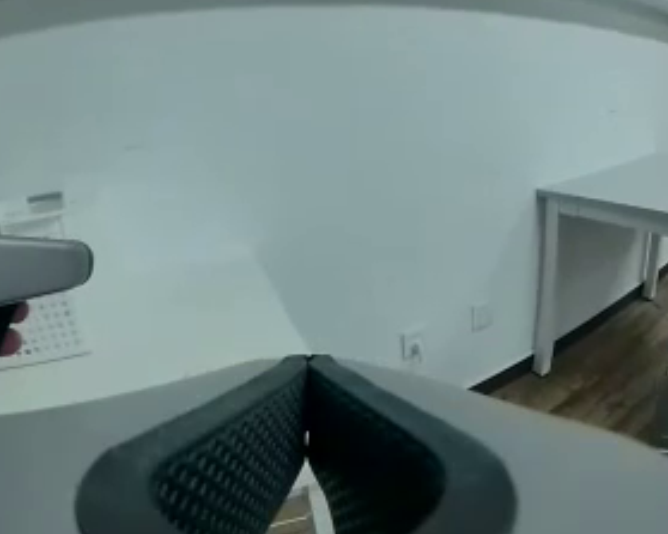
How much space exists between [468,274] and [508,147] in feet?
1.357

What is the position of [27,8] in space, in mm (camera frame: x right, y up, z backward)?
(-647, 497, -473)

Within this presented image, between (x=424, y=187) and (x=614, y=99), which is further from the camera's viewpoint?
(x=614, y=99)

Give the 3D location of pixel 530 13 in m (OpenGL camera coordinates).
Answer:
(0.664, 0.782, -0.905)

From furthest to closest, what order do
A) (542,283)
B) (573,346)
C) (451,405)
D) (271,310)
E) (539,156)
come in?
(573,346) → (542,283) → (539,156) → (271,310) → (451,405)

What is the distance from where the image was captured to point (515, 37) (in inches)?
35.90

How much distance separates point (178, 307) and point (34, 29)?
2.140ft

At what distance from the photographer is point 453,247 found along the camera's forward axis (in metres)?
1.054

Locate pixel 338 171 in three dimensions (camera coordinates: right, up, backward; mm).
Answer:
(13, 228, -848)

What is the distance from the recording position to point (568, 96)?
3.496 ft

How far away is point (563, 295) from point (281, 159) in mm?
1244

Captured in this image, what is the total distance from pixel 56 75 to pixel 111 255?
40.5 cm

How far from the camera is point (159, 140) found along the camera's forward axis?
67.9 cm

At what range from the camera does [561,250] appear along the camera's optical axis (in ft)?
4.161

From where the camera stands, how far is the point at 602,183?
3.530 ft

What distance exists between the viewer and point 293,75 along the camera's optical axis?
73.0cm

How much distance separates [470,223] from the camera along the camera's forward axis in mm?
1051

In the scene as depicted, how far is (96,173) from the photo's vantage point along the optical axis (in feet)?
2.153

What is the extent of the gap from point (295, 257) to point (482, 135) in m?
0.645

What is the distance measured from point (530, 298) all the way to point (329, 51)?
3.586 ft

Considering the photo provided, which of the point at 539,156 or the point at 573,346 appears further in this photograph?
the point at 573,346

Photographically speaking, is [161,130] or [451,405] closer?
[451,405]

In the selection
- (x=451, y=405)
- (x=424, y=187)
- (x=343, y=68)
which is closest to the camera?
(x=451, y=405)
